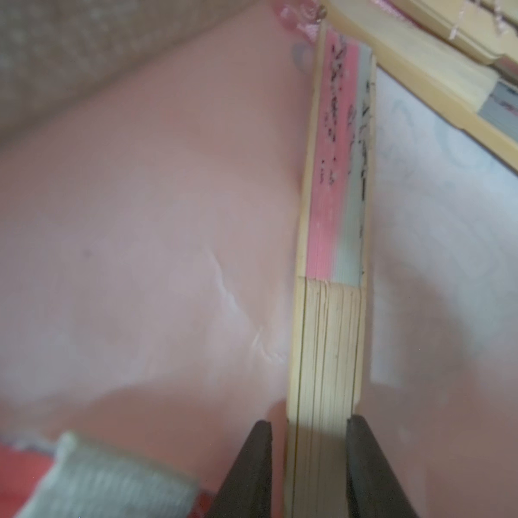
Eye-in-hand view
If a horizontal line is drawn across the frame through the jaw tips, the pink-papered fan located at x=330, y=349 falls above it.
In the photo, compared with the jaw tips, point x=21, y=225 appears higher.
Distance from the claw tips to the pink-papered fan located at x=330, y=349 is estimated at 2.8 cm.
